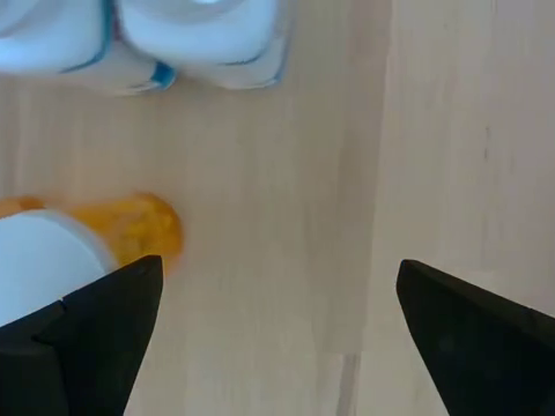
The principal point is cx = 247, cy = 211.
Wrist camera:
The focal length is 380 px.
Compute the offset of the bottle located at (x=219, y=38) from the fingertips (where they meet when closed) in the camera frame, x right, y down, z forward, in cm. Answer: (-1.6, -5.7, -2.7)
